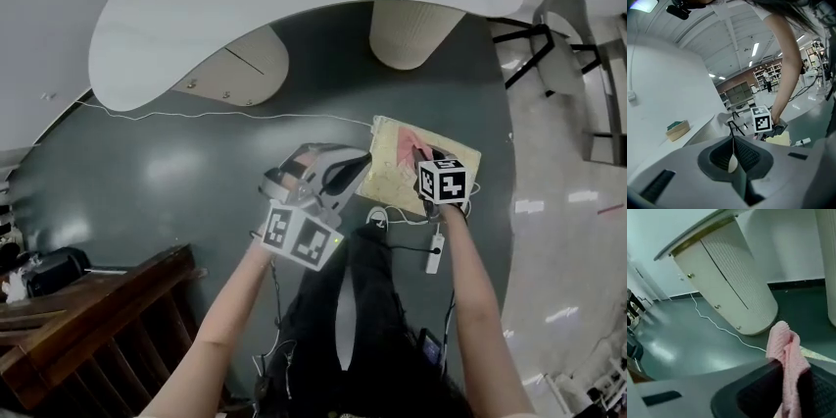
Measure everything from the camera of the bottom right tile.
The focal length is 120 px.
(1) Of the spot at (809, 298) and the spot at (697, 302), which lies nearer to the camera?
Solution: The spot at (809, 298)
(2) Estimate how far from the lens the spot at (685, 225) is.
Solution: About 39.6 cm
(3) Is the spot at (735, 242) more distant from the camera than 100 cm? Write 1 for yes and 0 for no.
Solution: 0
(4) Which of these is closer to the viewer: the spot at (834, 299) or the spot at (707, 358)?
Solution: The spot at (834, 299)
(5) Camera-to-spot at (814, 277) range?
Solution: About 78.0 cm
(6) dist the spot at (814, 277) to the spot at (685, 225)?
Solution: About 91.9 cm
